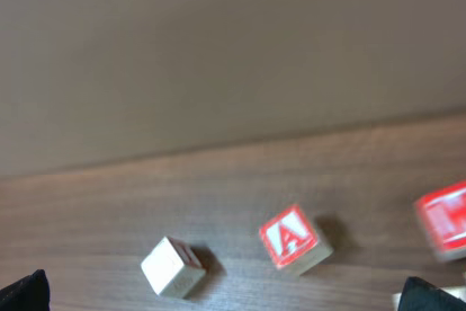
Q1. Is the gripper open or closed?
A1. Open

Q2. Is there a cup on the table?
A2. No, there is no cup in view.

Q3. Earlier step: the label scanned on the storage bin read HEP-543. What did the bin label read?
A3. HEP-543

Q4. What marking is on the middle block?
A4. It has a letter A on its top face.

Q5. Does the pale cube at (172, 265) fit in 7.7 centimetres of space side to side? (yes/no)
A5. yes

